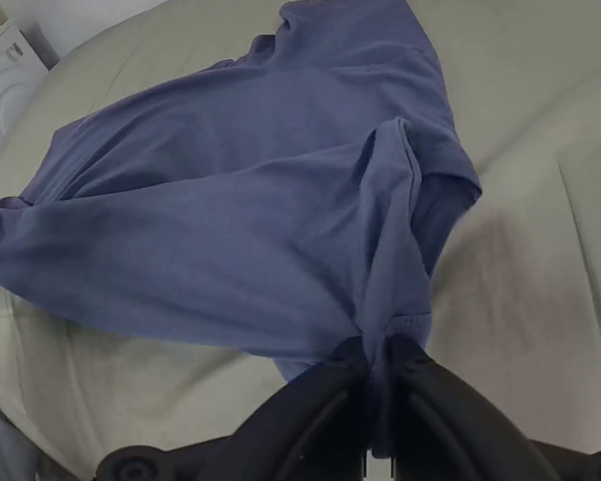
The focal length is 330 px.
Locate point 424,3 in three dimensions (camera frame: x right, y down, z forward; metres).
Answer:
(0.129, -0.272, 0.298)

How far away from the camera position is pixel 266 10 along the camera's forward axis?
42.9 centimetres

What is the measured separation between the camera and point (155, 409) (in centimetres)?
20.8

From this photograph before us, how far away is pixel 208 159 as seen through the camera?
0.26 meters

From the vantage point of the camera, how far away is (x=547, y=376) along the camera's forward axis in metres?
0.12

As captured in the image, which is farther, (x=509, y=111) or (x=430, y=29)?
(x=430, y=29)

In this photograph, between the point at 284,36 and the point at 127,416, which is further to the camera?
the point at 284,36

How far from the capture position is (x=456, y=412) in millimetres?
61

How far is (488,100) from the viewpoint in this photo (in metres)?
0.20

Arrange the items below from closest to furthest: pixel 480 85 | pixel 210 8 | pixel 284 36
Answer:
pixel 480 85
pixel 284 36
pixel 210 8

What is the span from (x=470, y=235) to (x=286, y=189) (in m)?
0.12

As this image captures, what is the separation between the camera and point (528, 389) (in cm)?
12.5

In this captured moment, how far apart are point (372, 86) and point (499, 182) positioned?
0.12 metres

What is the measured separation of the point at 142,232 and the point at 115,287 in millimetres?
47

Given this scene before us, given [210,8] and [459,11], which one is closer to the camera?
[459,11]

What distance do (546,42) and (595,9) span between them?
118 mm

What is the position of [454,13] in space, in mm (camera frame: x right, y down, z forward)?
(152, -241, 269)

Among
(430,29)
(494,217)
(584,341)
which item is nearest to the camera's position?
(584,341)

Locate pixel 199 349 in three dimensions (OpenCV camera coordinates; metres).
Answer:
(-0.067, 0.071, 0.209)

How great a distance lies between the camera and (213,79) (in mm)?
306

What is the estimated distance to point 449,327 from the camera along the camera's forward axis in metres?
0.15

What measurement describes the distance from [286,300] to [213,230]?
74mm

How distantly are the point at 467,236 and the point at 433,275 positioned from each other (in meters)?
0.03
